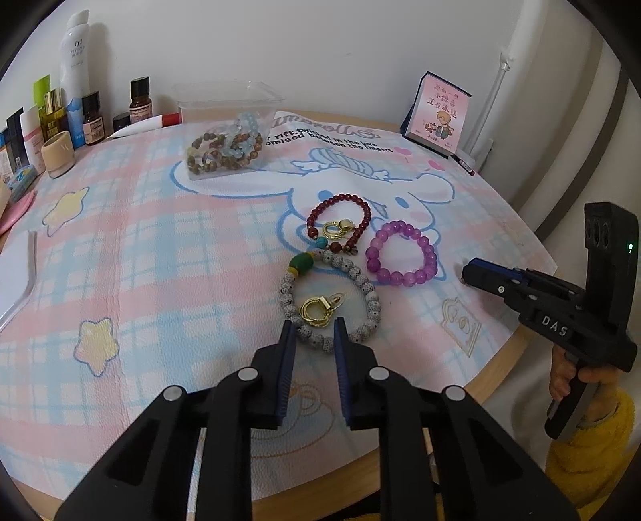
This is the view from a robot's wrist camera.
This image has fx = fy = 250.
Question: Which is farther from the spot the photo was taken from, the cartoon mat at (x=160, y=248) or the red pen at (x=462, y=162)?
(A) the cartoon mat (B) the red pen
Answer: B

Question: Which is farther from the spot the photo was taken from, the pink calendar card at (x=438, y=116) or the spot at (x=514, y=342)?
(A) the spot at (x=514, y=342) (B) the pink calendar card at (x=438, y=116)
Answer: B

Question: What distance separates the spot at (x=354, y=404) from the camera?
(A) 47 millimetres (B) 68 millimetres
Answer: B

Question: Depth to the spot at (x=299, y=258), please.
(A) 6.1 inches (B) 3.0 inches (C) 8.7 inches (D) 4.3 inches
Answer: A

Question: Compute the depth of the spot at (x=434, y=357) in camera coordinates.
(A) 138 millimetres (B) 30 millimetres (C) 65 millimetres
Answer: A

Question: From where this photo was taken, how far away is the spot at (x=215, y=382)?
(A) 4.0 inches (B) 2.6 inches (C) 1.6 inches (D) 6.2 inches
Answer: A

